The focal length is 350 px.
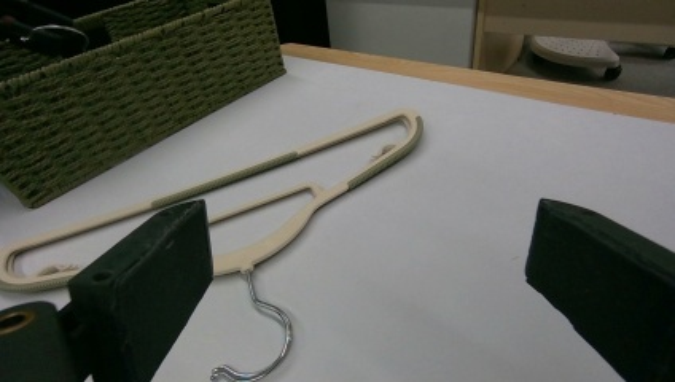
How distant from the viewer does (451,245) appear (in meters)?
0.247

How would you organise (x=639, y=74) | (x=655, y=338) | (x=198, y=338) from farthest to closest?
(x=639, y=74) → (x=198, y=338) → (x=655, y=338)

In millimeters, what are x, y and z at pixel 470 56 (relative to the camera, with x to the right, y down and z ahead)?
(552, -554, 1424)

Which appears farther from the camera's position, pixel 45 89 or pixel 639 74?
pixel 639 74

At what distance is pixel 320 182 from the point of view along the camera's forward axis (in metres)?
0.325

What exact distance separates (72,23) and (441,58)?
1398mm

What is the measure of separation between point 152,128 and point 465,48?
4.428 ft

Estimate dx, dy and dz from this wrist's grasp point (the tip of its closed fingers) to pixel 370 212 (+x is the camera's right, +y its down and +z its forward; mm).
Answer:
(18, 11, 172)

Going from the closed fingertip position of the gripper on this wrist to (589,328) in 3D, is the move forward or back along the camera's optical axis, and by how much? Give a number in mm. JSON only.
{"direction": "back", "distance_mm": 37}

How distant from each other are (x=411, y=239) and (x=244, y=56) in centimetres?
36.7

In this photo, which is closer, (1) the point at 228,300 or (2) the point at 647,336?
(2) the point at 647,336

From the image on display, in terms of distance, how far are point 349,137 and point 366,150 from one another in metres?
0.029

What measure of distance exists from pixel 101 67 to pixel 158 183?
137 mm

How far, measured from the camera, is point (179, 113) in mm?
442

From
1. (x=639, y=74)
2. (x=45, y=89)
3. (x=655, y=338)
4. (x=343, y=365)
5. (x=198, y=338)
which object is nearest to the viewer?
(x=655, y=338)

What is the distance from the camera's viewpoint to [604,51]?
1.490m

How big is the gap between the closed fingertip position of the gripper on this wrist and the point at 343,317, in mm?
129

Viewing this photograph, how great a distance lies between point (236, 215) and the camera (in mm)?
308

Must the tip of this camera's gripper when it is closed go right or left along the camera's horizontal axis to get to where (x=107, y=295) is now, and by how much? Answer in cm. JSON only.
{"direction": "left", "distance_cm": 4.7}

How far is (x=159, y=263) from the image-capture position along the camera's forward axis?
0.228 feet

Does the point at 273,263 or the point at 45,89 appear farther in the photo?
the point at 45,89

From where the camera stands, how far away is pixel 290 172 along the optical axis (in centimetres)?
34.4

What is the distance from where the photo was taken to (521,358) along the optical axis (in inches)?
7.22

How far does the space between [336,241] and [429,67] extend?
0.370 metres

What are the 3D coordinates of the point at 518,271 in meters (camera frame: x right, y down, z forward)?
(0.117, 0.052, 0.223)

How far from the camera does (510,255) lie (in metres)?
0.233

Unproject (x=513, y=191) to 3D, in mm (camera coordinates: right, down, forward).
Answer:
(142, 1, 277)
